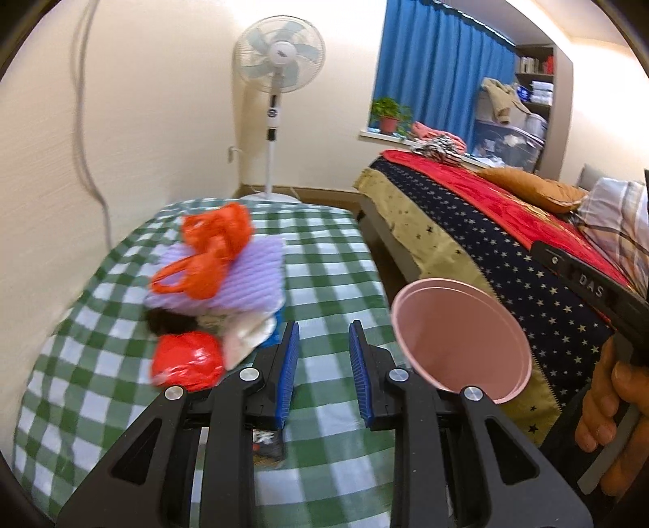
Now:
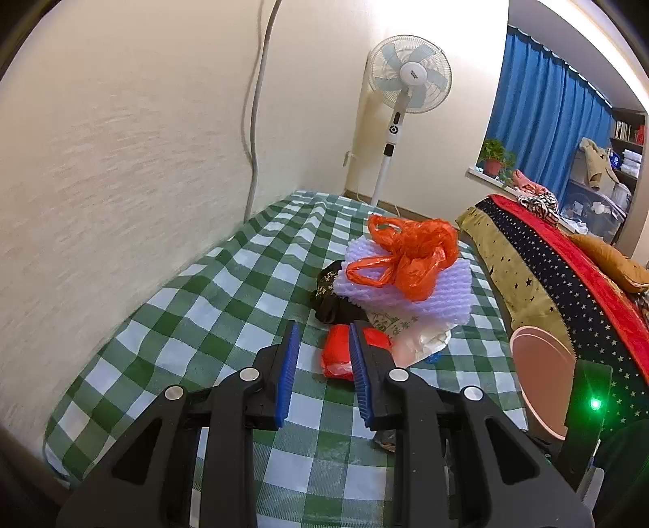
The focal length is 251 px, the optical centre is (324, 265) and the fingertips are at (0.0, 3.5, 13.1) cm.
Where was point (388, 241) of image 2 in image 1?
[193, 241]
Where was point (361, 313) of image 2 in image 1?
[187, 318]
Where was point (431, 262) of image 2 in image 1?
[208, 255]
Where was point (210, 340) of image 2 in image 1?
[77, 372]
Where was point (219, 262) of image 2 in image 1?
[80, 302]
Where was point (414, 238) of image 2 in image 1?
[202, 232]
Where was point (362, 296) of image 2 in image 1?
[170, 304]
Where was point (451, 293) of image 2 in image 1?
[251, 280]
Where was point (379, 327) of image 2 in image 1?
[211, 328]
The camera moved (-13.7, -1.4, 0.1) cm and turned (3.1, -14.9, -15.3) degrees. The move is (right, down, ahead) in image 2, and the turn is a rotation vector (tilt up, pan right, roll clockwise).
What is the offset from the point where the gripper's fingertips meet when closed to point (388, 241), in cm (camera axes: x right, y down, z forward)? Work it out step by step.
Match in image 1: (193, 241)
Lens distortion: too large to triangulate
Depth ≈ 27.1 cm
Right of the camera ≈ 7.1 cm
Down from the camera ≈ -2.7 cm
From the fingertips = (right, down, depth) − fingertips = (7.1, -2.7, 27.1) − (0.0, 3.5, 13.1) = (7.1, -6.2, 14.0) cm
Is that point where the fingertips would close? no
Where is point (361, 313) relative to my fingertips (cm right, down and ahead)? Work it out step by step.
Match in image 1: (187, 318)
Lens distortion: too large to triangulate
Depth ≈ 26.9 cm
Right of the camera = (x − centre x) × depth ÷ focal length = (361 − 324) × 26.9 ÷ 251 = 4.0 cm
Down from the camera = (y − centre y) × depth ÷ focal length = (313 − 265) × 26.9 ÷ 251 = 5.1 cm
From the fingertips = (right, down, depth) − fingertips = (4.0, 5.1, 26.9) − (0.0, 3.5, 13.1) = (4.0, 1.6, 13.8) cm
Is that point where the fingertips would close? no
